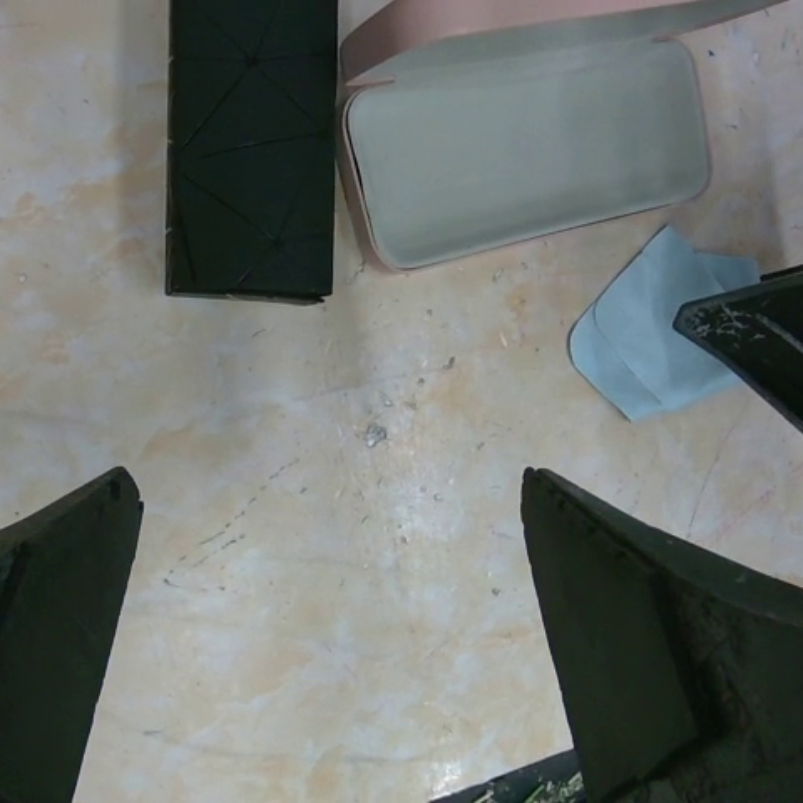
Along the tool axis, the blue cloth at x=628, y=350 sits beyond the tool tip by 12.5 cm.
For alignment with the blue cloth, the direction of travel is right.
